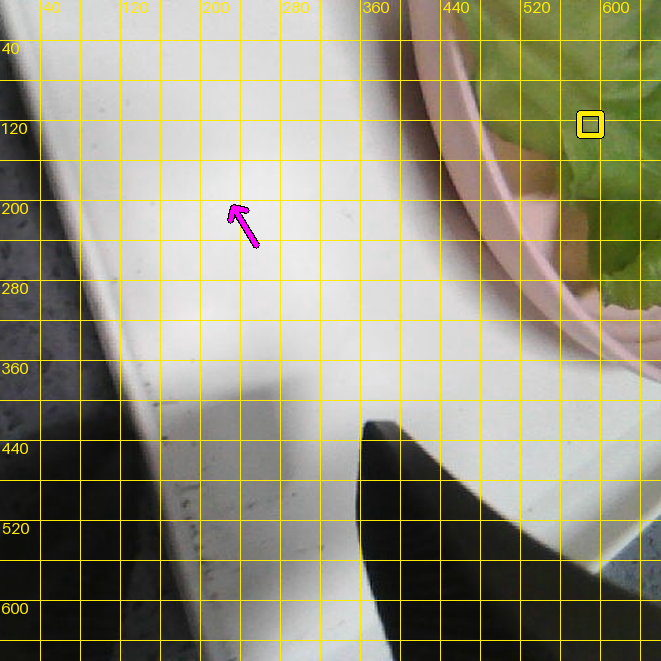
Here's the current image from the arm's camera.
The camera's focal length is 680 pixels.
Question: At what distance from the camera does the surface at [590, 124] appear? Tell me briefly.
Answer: The camera is 16.5cm from the surface at [590, 124].

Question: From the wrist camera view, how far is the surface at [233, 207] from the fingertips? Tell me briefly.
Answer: About 5.5cm straight-line.

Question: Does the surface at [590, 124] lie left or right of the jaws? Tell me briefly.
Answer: Right, no doubt.

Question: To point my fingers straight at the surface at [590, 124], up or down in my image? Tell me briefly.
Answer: Head up to aim at the surface at [590, 124].

